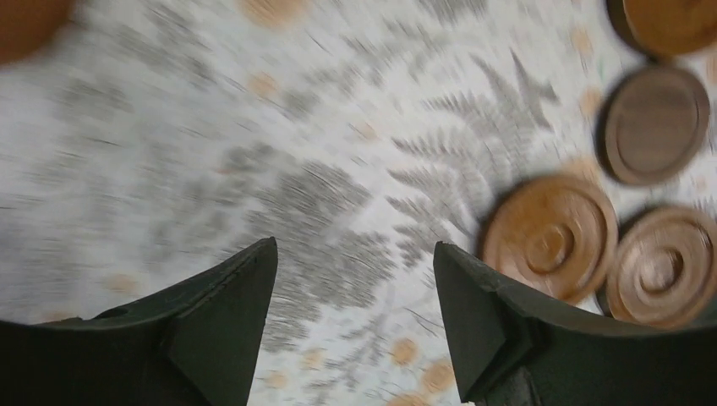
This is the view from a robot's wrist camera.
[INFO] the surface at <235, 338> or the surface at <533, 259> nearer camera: surface at <235, 338>
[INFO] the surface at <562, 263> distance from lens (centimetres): 27
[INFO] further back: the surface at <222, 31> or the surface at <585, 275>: surface at <585, 275>
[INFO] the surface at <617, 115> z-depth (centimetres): 25
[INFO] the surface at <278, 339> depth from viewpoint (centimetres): 25
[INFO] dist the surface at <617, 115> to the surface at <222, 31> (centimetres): 26
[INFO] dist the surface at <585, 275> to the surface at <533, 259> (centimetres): 5
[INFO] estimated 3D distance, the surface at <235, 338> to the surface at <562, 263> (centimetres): 25
